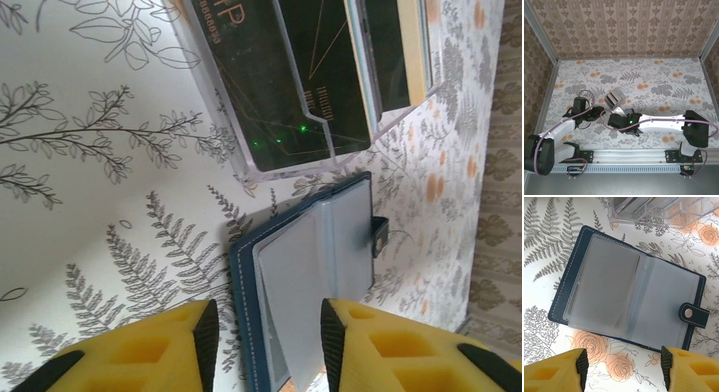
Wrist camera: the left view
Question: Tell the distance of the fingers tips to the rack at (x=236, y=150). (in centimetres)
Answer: Approximately 8.4 cm.

